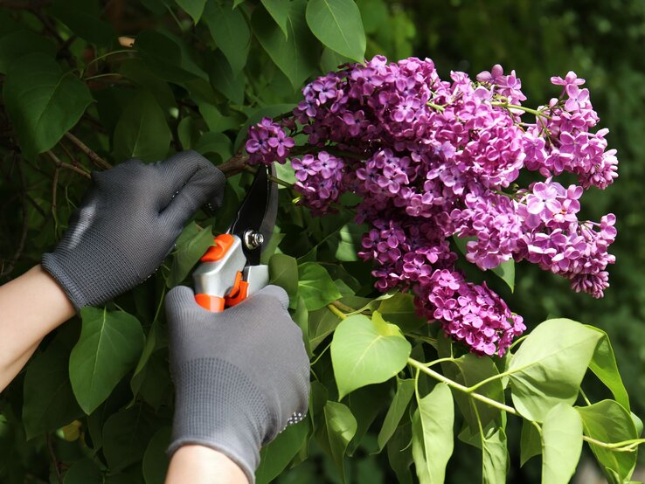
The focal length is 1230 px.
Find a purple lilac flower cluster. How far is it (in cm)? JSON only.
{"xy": [457, 182], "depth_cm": 86.3}
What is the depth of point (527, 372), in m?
0.88
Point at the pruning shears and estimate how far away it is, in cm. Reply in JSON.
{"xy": [239, 250], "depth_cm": 90.3}
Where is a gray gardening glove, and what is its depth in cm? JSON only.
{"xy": [236, 373], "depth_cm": 83.3}
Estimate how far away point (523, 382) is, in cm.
88.4
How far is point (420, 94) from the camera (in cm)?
87.0
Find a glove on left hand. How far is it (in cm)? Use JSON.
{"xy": [129, 224], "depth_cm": 89.5}
